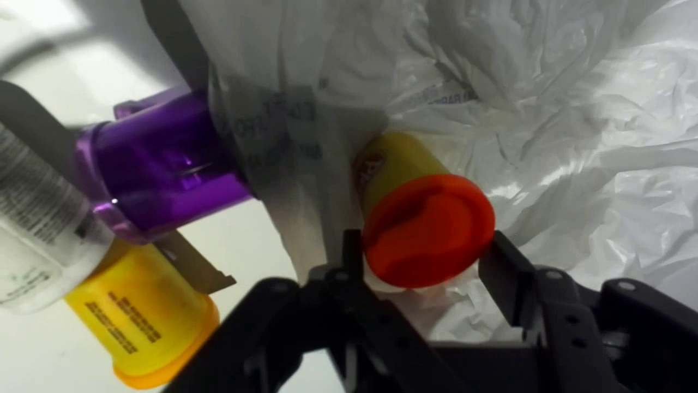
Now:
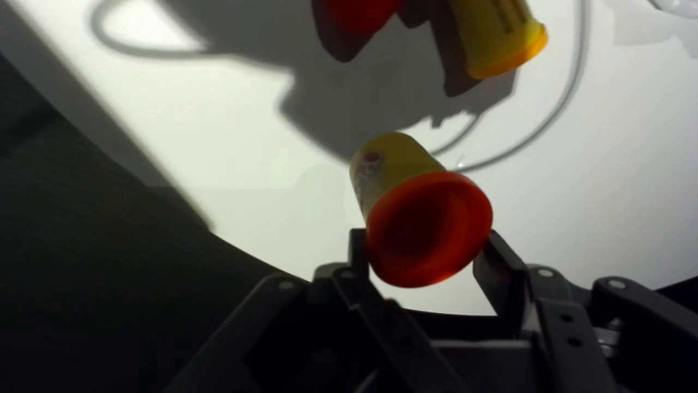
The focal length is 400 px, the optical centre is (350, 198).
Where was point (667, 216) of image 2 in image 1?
out of view
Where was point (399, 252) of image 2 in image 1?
moved
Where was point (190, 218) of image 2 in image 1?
out of view
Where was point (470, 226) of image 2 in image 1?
moved
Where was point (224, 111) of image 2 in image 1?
out of view
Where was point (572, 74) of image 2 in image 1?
hidden
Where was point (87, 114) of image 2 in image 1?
out of view
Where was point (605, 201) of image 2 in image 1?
out of view
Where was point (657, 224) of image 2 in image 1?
out of view
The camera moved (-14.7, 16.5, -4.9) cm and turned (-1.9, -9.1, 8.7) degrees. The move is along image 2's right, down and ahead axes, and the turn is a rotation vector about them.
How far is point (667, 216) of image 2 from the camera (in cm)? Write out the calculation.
Match in image 1: out of view, so can't triangulate
Estimated depth ~ 42.9 cm
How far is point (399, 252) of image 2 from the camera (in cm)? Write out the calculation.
Match in image 1: it moved, so can't triangulate
Estimated depth ~ 15.1 cm
